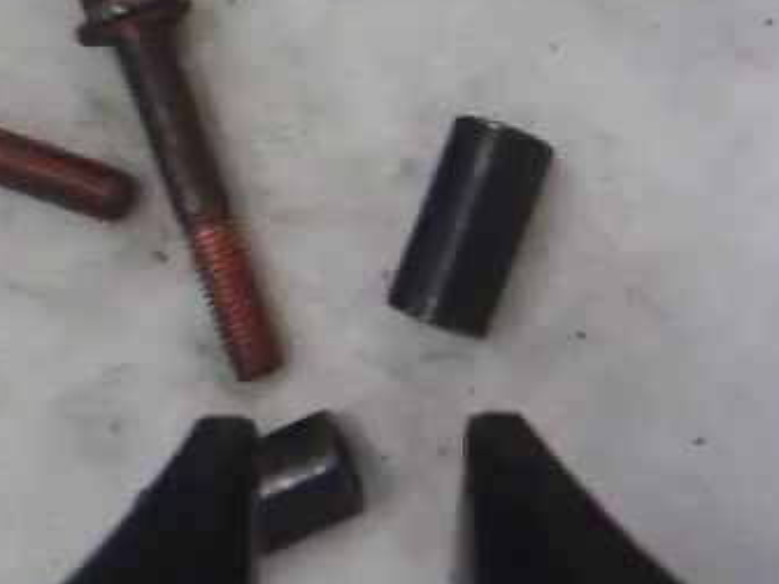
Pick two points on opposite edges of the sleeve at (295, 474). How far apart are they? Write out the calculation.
Physical span ≈ 1.8 cm
Endpoints: (277, 431), (320, 531)
Apparent span = sqrt((320 - 277)^2 + (531 - 431)^2) = 109 px
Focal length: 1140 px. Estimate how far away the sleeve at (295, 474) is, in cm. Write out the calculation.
Distance from the camera = focal length * physical span / apparent span = 1140 * 1.8 / 109 = 18.8 cm
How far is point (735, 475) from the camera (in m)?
0.188
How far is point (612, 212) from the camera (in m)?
0.194
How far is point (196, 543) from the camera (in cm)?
8.9
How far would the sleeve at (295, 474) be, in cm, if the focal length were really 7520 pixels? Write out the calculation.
Distance from the camera = focal length * physical span / apparent span = 7520 * 1.8 / 109 = 124.2 cm
